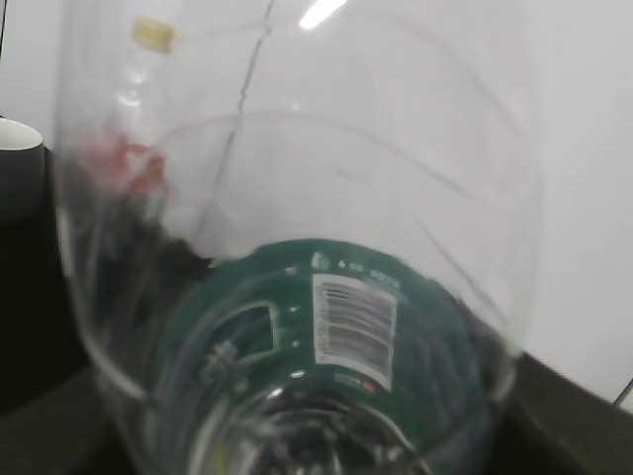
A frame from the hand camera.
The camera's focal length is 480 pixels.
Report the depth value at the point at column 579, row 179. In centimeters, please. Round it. 40 centimeters
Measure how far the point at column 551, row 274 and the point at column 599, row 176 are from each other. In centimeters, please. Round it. 10 centimeters
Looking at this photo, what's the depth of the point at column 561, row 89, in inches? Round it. 15 inches
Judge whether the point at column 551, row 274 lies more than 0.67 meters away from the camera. no
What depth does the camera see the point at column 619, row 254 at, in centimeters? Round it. 41 centimeters
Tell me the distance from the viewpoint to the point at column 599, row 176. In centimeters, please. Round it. 40 centimeters
